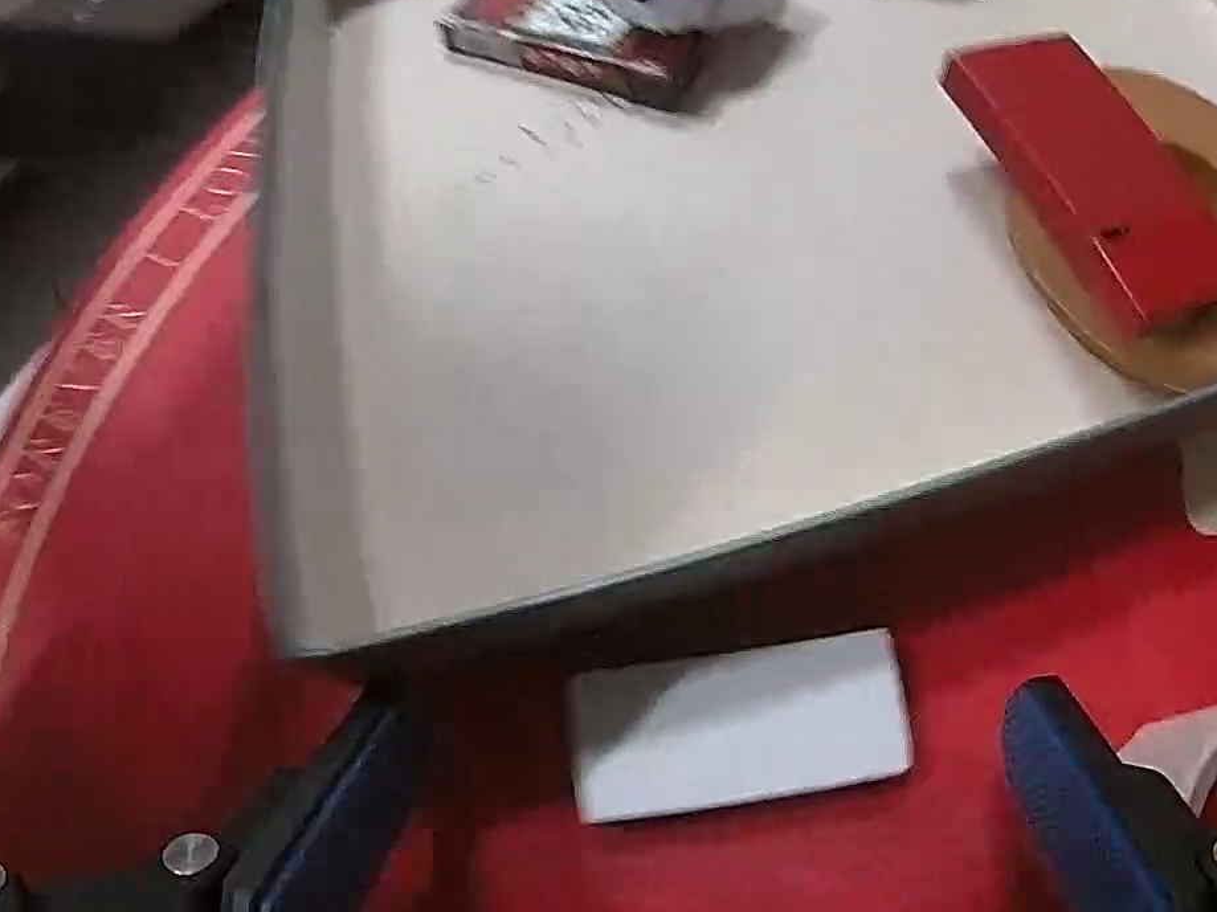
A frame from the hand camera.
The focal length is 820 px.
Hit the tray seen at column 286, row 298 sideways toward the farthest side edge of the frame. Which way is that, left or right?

right

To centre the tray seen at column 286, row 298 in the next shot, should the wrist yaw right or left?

left

